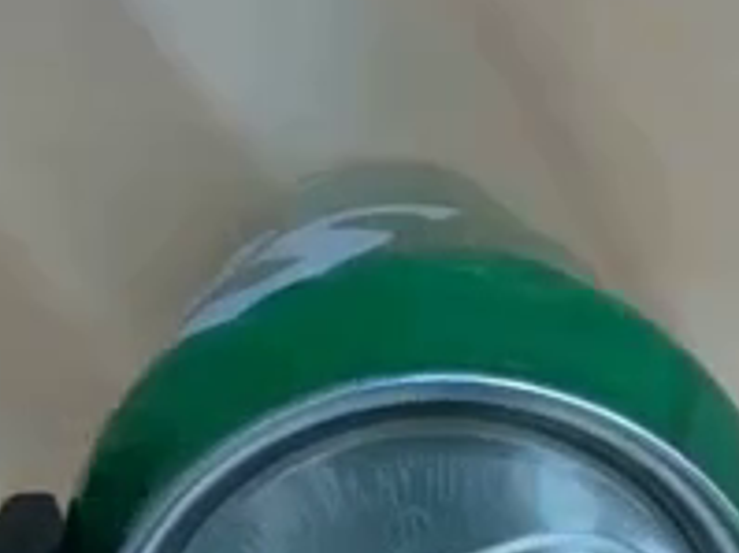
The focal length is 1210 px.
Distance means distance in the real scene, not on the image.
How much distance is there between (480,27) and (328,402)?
12.8 cm

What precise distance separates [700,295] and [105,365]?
0.347 ft

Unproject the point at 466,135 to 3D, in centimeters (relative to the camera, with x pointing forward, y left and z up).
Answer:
(20.8, -1.6, 2.4)

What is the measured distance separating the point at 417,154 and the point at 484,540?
0.408 feet

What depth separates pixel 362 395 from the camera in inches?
3.48

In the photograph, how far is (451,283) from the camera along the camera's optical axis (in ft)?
0.32

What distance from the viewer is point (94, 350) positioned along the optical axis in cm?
21.5

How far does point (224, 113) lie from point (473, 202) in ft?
0.15

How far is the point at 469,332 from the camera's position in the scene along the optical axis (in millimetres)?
93

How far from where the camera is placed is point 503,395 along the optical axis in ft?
0.29

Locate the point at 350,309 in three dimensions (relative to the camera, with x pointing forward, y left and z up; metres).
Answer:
(0.096, 0.002, -0.003)

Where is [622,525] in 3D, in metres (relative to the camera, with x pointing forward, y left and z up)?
(0.091, -0.019, -0.019)

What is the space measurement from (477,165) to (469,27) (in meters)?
0.02

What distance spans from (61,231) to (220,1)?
4.8 cm

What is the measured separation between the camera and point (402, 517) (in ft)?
0.30

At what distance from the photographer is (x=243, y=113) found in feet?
0.68

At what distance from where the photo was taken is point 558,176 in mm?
209

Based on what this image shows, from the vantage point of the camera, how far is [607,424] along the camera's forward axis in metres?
0.09
